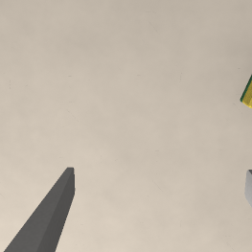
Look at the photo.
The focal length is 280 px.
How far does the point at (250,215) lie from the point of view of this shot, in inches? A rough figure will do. The point at (250,215) sits about 17in away.
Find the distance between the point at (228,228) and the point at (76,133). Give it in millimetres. The distance is about 259mm.
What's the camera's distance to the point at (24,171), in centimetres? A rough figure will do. Its depth is about 39cm.
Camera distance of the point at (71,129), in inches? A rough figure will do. About 15in.
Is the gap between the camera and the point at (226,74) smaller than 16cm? no
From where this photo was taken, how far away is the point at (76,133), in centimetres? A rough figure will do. The depth is 37cm.
